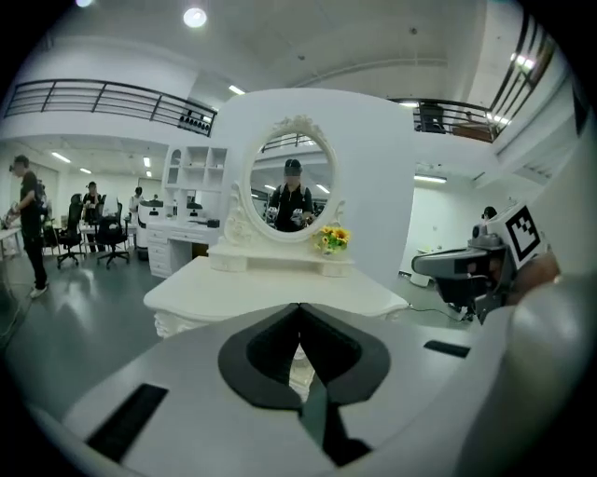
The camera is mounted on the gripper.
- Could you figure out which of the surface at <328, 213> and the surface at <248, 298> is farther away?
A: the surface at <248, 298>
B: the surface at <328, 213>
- B
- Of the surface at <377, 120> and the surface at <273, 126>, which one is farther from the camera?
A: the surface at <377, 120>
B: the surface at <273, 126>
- A
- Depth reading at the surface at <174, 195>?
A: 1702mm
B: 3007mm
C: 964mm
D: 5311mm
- A
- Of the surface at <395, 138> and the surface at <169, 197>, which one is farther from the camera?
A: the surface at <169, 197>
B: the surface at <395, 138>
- A
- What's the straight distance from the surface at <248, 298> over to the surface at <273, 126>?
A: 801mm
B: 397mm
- A
